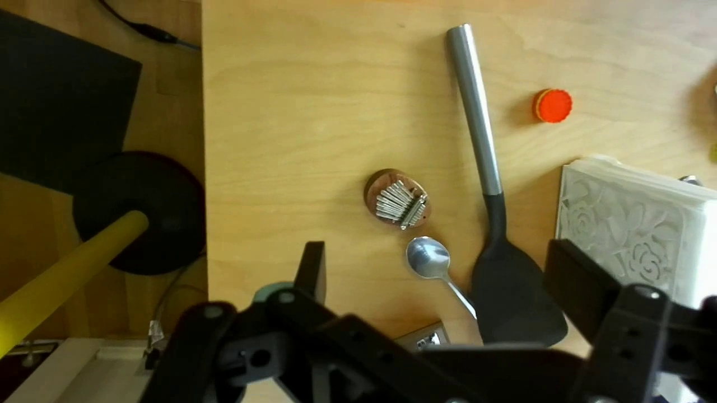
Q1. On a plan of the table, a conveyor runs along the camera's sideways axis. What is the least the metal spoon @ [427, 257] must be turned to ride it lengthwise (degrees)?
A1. 49 deg

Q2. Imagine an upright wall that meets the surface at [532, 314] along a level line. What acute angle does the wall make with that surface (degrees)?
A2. 87 deg

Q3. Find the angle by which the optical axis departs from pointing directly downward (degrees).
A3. 18 deg

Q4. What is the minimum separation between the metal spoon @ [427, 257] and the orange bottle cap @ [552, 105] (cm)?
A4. 15.5cm

